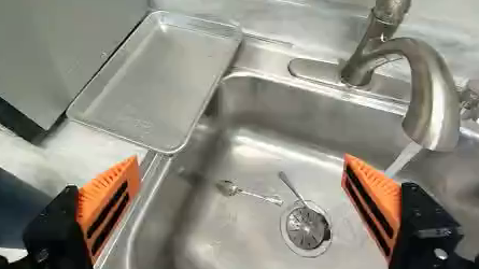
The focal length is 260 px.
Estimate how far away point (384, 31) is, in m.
0.39
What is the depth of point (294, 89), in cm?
52.5
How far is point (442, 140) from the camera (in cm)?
25.1
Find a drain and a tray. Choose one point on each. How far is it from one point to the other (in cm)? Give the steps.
Drain: pixel (305, 222), depth ≈ 57.7 cm
Tray: pixel (149, 97), depth ≈ 50.3 cm
Offset in the image plane ≈ 42.9 cm
Depth offset = 57.7 - 50.3 = 7.4 cm
Total distance = √(offset in the image plane² + depth offset²) = √(42.9² + 7.4²) = 43.5 cm
